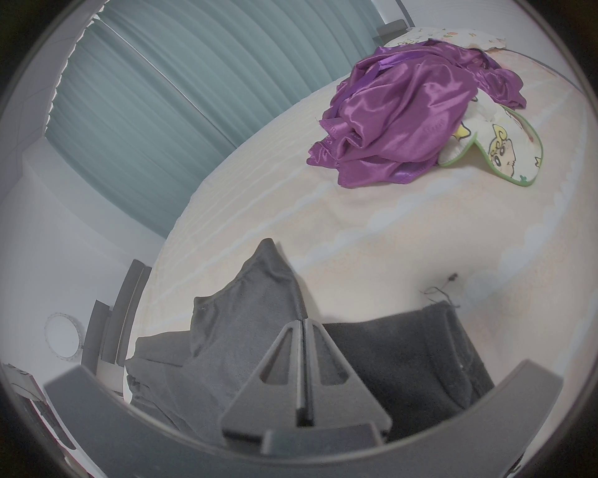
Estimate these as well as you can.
In terms of distance from the camera, does the spot at pixel x=295, y=268 exceed the spot at pixel x=266, y=111? Answer yes or no.
no
Estimate depth: the spot at pixel x=239, y=355. In millimeters, please. Digits only.
104
Please report the distance between the lens and the spot at pixel x=412, y=112. In millimeters, please. Digits only.
86
The spot at pixel x=246, y=290: more than 90 mm from the lens or not? Answer yes or no.
yes
What distance is the spot at pixel x=367, y=299 from the camera at, in millimeters? Digits only.
93
From where this photo was taken, how far away is the spot at pixel x=409, y=212, in millimeters? Digits only.
105
Could you tell me how far apart the spot at pixel x=266, y=111 and the spot at pixel x=239, y=355 really are, in millimeters? Digits only.
1503
